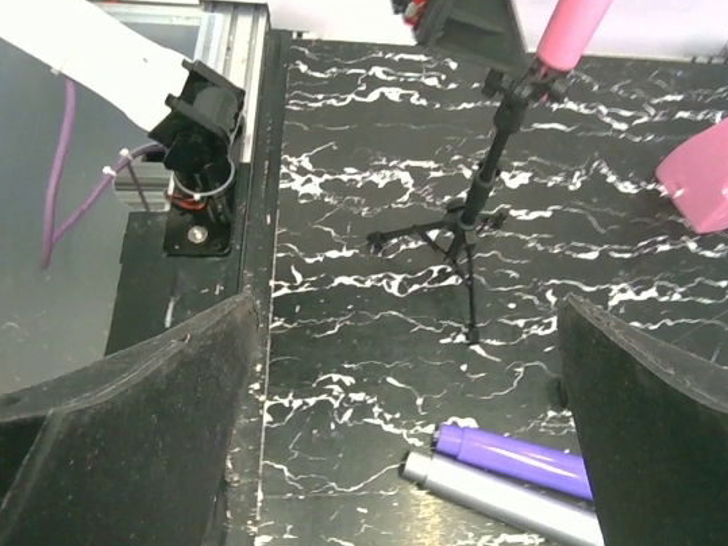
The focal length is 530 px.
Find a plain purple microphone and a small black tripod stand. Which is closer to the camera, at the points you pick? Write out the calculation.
Plain purple microphone: at (527, 461), depth ≈ 47.4 cm
Small black tripod stand: at (542, 83), depth ≈ 37.8 cm
Depths: 37.8 < 47.4
Answer: small black tripod stand
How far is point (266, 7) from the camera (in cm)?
77.0
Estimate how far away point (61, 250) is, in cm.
55.2
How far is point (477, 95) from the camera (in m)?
0.737
